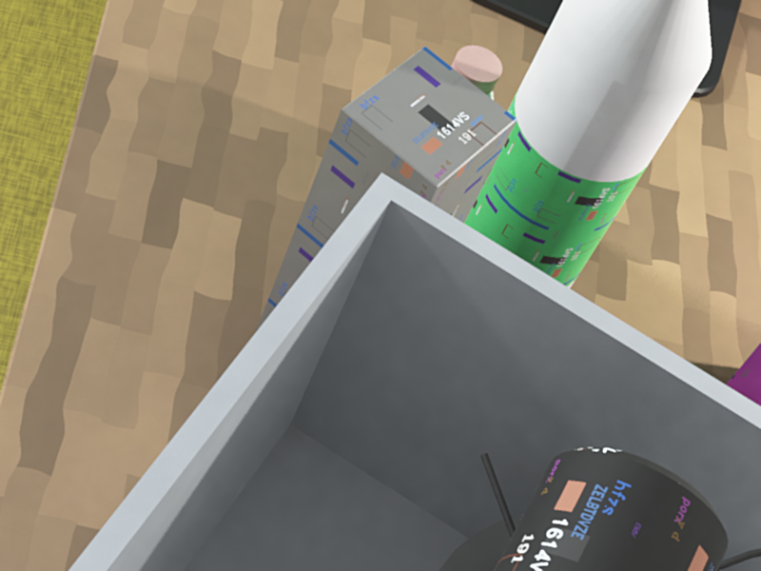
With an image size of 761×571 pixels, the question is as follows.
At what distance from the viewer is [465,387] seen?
869 mm

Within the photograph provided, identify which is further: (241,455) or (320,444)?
(320,444)

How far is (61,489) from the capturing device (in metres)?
0.908

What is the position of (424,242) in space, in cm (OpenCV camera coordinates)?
(2.2, -2.1, 81.0)

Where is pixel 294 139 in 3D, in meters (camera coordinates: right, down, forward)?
(-0.058, -0.098, 1.105)

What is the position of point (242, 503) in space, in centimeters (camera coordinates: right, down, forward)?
(-7.8, 12.4, 93.0)

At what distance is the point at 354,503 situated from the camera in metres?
0.951

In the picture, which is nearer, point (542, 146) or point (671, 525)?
point (671, 525)

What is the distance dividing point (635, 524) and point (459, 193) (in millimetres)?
250

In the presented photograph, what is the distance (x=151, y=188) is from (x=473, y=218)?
207 mm

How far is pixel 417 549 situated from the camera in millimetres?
944

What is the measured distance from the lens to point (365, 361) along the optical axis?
2.937ft

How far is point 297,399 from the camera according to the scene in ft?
3.042

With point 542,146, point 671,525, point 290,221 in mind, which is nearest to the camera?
point 671,525

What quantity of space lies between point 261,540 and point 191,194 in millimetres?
247

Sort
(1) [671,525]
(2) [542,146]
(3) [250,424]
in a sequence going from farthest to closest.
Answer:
(2) [542,146] → (3) [250,424] → (1) [671,525]

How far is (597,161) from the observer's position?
3.036ft

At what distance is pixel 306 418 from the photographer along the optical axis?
0.958 metres

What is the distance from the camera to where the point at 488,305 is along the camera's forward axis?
818 mm

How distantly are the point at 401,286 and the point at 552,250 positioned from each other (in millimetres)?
179

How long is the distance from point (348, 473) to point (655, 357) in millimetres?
241

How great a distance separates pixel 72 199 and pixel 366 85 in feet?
0.784

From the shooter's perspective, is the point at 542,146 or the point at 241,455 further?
the point at 542,146
